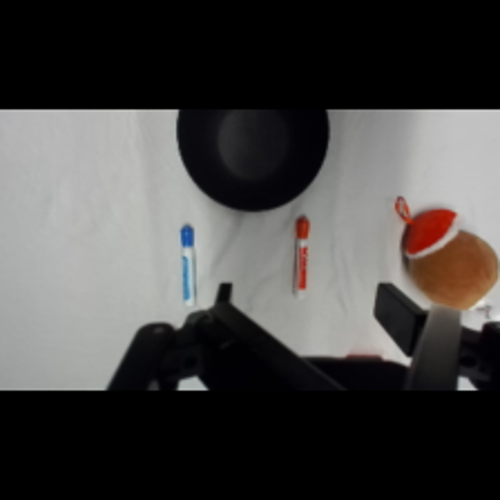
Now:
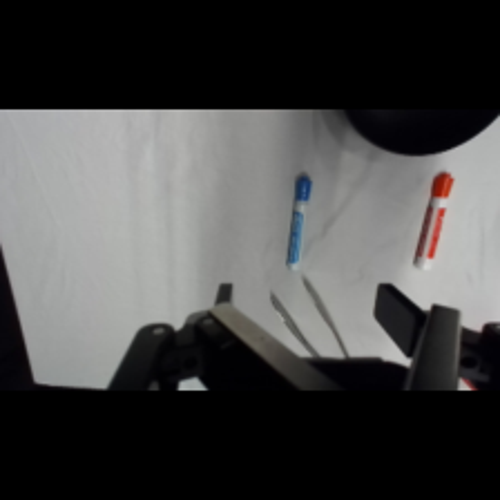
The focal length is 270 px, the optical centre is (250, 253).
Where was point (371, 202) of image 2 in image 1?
[247, 244]
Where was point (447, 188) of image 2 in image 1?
[306, 231]
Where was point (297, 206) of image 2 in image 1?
[184, 251]
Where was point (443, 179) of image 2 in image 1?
[298, 225]
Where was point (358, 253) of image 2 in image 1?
[243, 288]
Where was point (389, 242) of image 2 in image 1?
[267, 277]
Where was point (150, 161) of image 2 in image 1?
[54, 221]
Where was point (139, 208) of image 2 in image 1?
[48, 260]
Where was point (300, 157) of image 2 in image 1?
[181, 211]
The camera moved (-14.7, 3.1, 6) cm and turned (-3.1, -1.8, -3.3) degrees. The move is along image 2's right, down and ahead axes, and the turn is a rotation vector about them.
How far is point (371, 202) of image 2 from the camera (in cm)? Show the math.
Same point in image 1: (247, 244)
Lens distortion: small
With the camera's turn undone = (247, 244) rotated by (3.1, 1.8, 3.3) degrees = (256, 229)
Parallax in x = 256 − 371 = -115 px
Pixels from centre = 256 − 250 = 6 px
Depth = (focal length × move right − pixels from centre × move ahead) / parallax = (270 × (-14.7) − 6 × 6) / (-115) = (-3969 − 36) / (-115) = -4005 / (-115) = 34.8 cm
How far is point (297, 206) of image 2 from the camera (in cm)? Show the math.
Same point in image 1: (184, 251)
Lens distortion: small
With the camera's turn undone = (184, 251) rotated by (3.1, 1.8, 3.3) degrees = (193, 233)
Parallax in x = 193 − 297 = -104 px
Pixels from centre = 193 − 250 = -57 px
Depth = (focal length × move right − pixels from centre × move ahead) / parallax = (270 × (-14.7) − (-57) × 6) / (-104) = (-3969 − (-342)) / (-104) = -3627 / (-104) = 34.9 cm
